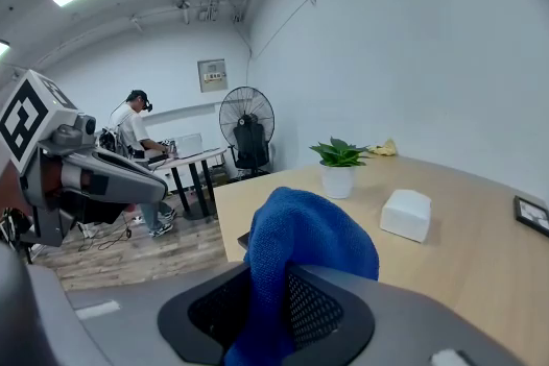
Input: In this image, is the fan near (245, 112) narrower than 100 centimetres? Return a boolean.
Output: True
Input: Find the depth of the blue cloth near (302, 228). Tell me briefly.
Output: The blue cloth near (302, 228) sits about 10.3 centimetres away.
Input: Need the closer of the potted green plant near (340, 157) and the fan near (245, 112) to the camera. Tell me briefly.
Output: The potted green plant, by the look of it.
